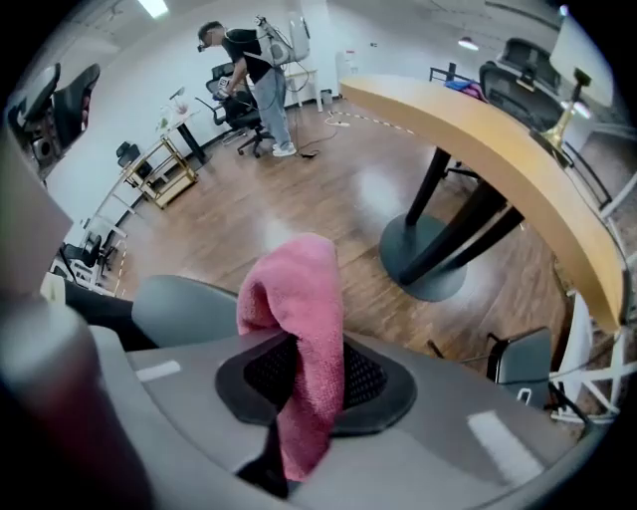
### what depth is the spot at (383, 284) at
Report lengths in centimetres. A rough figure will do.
71 centimetres

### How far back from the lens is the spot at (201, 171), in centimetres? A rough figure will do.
169 centimetres

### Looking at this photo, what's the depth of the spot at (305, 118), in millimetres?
1972 millimetres

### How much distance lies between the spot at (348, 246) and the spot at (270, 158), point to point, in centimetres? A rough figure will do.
134 centimetres

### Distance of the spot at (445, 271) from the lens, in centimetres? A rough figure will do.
67 centimetres

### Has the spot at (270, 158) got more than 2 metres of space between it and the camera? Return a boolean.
False

